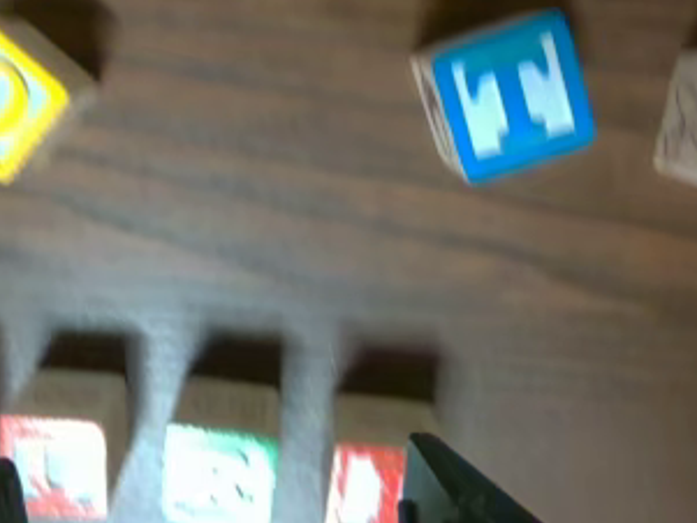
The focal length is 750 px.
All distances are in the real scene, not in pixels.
Question: Measure the straight-line distance from the spot at pixel [21, 195] to the spot at pixel [38, 313]. Tell me briefly.
Answer: It's about 37 mm.

Question: I'd like the distance from the camera to the spot at pixel [323, 385]. Tell me briefly.
Answer: 228 mm or so.

Question: What's the depth to the spot at pixel [603, 313]? Tell me briefly.
Answer: 228 mm, roughly.

Question: What is the distance between the camera and the spot at pixel [21, 195]? Tell me briefly.
Answer: 205 mm.

Question: Work out how far the spot at pixel [668, 288] is from the camera's viewpoint. Tell me briefly.
Answer: I'd estimate 226 mm.

Question: Length of the straight line joining the spot at pixel [668, 288] and the spot at pixel [299, 163]? Tell me briefly.
Answer: About 106 mm apart.

